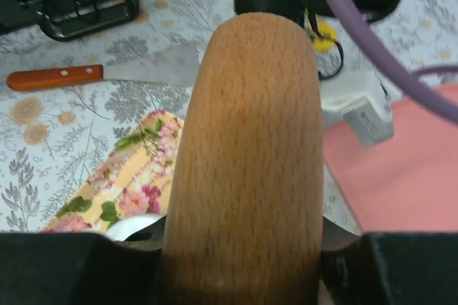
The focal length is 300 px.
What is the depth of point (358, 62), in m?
0.402
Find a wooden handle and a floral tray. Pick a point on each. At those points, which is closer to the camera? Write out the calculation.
Wooden handle: at (242, 242), depth ≈ 5.3 cm
Floral tray: at (125, 191), depth ≈ 32.3 cm
Depths: 5.3 < 32.3
Answer: wooden handle
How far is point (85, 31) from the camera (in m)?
0.417
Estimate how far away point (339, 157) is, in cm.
33.9
